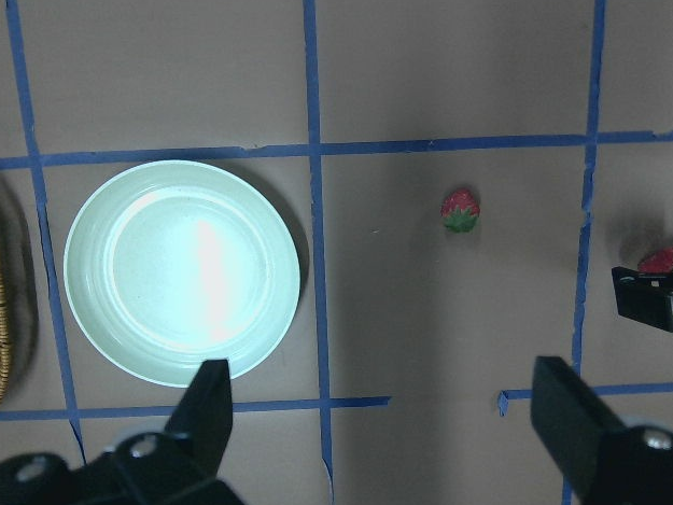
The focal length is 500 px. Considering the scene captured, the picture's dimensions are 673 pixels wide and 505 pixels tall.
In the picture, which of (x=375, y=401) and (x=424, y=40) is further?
(x=375, y=401)

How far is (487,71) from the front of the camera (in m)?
0.415

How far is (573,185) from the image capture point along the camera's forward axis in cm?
43.7

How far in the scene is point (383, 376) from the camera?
0.474 metres

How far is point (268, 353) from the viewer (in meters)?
0.448

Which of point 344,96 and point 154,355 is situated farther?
point 154,355

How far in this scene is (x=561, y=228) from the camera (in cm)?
44.5

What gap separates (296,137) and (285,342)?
0.609 ft

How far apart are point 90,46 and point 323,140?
20.2 cm

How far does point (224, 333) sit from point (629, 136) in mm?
395

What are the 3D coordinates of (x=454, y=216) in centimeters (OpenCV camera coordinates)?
(9.8, -2.9, 41.4)

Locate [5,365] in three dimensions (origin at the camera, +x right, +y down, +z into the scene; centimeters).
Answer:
(-28.3, 9.7, 43.5)

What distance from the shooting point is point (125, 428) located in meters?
0.483

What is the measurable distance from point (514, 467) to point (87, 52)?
21.30 inches

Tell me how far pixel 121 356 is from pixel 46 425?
4.61 inches

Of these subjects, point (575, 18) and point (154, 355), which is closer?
point (575, 18)

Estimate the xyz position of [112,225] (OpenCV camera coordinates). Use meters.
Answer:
(-0.191, -0.023, 0.432)

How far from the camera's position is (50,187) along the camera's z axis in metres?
0.433

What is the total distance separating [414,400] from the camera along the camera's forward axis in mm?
480

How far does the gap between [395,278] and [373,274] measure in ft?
0.068

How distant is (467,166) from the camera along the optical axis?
43.2 centimetres

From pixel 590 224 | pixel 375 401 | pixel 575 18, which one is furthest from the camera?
pixel 375 401

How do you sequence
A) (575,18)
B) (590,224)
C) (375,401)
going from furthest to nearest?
(375,401) → (590,224) → (575,18)
